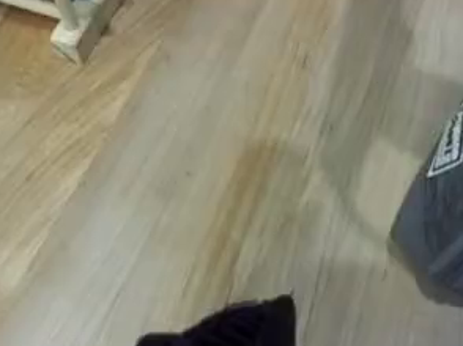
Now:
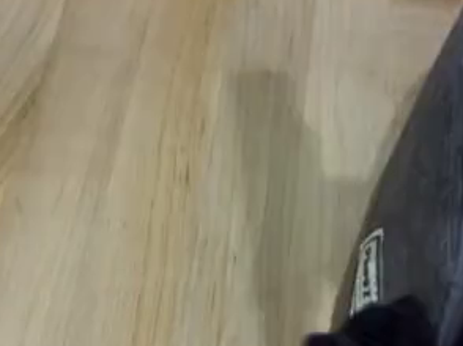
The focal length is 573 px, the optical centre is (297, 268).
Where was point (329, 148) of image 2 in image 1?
[431, 60]
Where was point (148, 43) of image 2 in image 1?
out of view
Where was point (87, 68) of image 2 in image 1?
out of view
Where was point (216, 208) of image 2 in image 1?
[324, 87]
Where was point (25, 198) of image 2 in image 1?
[174, 53]
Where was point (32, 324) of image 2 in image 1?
[160, 141]
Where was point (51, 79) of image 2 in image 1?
out of view
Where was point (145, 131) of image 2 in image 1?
[278, 21]
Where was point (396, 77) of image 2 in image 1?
out of view
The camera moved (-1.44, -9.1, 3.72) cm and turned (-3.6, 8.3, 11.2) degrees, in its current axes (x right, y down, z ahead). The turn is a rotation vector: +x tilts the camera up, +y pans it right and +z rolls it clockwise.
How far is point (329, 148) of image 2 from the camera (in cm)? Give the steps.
Same point in image 1: (431, 60)
Lens distortion: small
With the camera's turn undone = (431, 60) rotated by (3.6, -8.3, -11.2) degrees = (302, 8)
Shift in y = 8 - 148 = -140 px
Pixels from centre = 8 - 268 = -260 px
Depth = (focal length * move down - pixels from centre * move ahead) / shift = (573 * (-9.1) - (-260) * 3.72) / (-140) = (-5214.3 - (-967.2)) / (-140) = -4247.1 / (-140) = 30.3 cm
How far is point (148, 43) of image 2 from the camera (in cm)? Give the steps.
Same point in image 1: out of view, so can't triangulate
Depth ≈ 31.2 cm
